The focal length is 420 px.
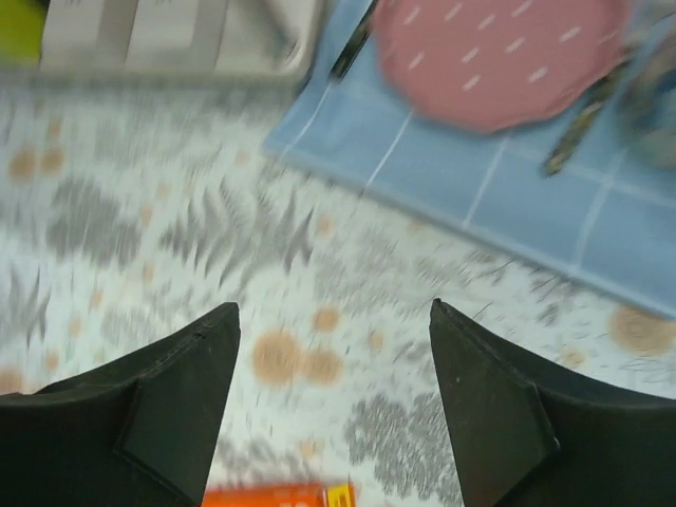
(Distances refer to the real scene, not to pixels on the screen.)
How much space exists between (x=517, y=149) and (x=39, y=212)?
0.468m

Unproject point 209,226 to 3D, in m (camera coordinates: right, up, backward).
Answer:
(-0.118, 0.029, -0.381)

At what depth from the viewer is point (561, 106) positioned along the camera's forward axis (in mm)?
304

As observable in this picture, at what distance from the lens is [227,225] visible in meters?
0.376

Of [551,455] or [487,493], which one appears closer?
[551,455]

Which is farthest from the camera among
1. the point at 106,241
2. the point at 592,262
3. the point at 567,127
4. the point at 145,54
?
the point at 106,241

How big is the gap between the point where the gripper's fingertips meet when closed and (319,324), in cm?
19.9

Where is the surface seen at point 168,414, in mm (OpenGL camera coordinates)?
(-36, -33, -87)

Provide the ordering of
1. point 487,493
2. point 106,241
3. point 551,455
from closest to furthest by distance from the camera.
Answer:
point 551,455 → point 487,493 → point 106,241

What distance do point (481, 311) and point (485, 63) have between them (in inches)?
7.65

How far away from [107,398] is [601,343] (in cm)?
32.2

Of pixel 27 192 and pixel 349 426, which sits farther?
pixel 27 192

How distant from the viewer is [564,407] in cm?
6.1

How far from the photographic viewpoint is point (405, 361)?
32.4cm

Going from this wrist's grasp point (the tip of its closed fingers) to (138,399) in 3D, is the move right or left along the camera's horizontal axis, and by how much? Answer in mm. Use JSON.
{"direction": "left", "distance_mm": 35}

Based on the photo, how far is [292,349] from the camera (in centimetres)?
34.7

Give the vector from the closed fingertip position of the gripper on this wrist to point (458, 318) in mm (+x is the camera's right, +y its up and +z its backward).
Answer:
(37, 1, 26)

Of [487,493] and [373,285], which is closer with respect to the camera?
[487,493]

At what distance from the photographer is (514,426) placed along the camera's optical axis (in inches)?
3.08

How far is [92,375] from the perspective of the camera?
0.082 m

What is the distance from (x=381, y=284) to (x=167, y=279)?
0.654 ft

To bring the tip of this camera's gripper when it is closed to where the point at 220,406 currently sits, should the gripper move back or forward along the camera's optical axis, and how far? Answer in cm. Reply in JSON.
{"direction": "back", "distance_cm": 2.5}

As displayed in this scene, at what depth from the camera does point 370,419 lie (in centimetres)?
32.4

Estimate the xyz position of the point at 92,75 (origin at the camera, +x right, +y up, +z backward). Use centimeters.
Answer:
(-25.0, 18.5, -41.6)

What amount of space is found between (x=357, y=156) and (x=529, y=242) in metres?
0.151

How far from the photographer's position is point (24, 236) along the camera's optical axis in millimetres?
431

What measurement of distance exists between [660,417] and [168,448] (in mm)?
86
